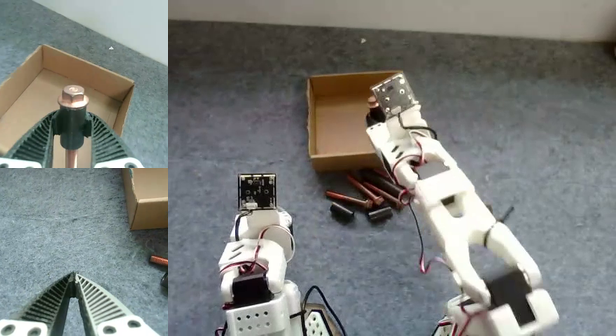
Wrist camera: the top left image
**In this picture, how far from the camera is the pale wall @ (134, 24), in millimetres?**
324 millimetres.

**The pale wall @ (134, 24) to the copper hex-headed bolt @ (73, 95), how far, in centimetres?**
28.0 centimetres.

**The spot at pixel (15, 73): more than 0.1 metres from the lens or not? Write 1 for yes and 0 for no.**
1

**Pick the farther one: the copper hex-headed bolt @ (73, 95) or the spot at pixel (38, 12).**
The spot at pixel (38, 12).

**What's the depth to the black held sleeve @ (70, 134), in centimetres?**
11.1 centimetres.

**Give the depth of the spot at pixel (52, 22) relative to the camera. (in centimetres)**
37.7 centimetres.

